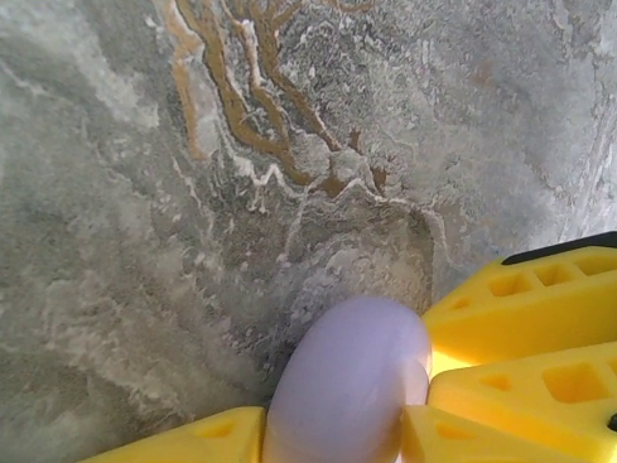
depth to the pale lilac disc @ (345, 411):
3.1 in.
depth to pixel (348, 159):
4.1 in.
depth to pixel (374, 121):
4.3 in.
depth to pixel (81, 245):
2.7 in.
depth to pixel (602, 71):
8.5 in.
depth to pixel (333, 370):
3.2 in.
